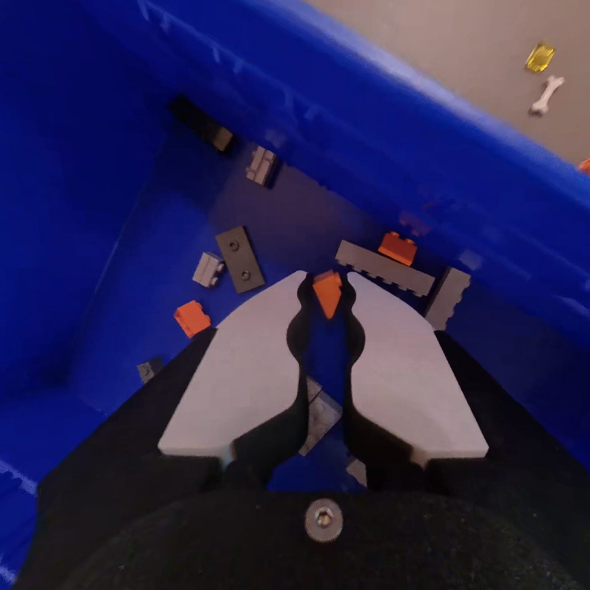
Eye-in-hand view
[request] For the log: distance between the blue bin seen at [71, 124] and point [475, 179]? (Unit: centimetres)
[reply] about 15.0 cm
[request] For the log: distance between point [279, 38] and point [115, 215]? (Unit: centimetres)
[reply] about 14.5 cm
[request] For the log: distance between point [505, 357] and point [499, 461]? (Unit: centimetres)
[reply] about 11.5 cm
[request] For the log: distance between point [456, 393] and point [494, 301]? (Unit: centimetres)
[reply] about 10.1 cm
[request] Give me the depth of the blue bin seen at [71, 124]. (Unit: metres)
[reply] about 0.137 m
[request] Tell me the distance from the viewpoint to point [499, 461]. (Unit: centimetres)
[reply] about 5.7 cm
